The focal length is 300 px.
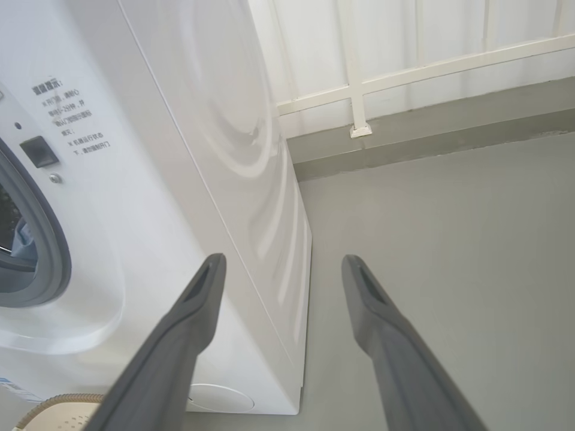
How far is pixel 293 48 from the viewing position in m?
1.040

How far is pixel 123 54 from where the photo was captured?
0.186 metres

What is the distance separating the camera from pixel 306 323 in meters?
0.581

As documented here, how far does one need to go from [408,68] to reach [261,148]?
83.0 cm

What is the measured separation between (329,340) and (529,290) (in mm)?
367

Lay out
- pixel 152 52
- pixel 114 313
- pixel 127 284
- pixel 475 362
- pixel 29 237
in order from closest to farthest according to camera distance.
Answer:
pixel 152 52
pixel 127 284
pixel 114 313
pixel 29 237
pixel 475 362

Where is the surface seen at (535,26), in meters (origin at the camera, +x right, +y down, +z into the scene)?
(0.750, -0.574, 0.920)

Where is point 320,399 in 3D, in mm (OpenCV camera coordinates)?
(53, 297, 453)

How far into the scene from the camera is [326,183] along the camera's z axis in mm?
1049

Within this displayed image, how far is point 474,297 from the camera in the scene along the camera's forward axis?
0.540 metres

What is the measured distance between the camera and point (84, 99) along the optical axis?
17.4cm

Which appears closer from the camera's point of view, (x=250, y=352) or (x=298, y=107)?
(x=250, y=352)

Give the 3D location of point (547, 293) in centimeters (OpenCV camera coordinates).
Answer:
(45.3, 13.6, 50.7)

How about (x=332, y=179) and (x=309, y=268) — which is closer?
(x=309, y=268)

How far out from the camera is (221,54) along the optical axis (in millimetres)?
356

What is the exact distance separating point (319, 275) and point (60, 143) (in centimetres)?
57.8

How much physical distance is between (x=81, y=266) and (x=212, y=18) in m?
0.312

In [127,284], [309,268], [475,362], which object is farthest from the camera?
[309,268]

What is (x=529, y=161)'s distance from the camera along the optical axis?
2.806 feet

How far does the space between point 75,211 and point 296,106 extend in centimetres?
95.5

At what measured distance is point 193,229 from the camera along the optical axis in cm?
23.2

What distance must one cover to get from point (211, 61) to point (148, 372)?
333 millimetres

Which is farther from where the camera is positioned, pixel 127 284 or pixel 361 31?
pixel 361 31
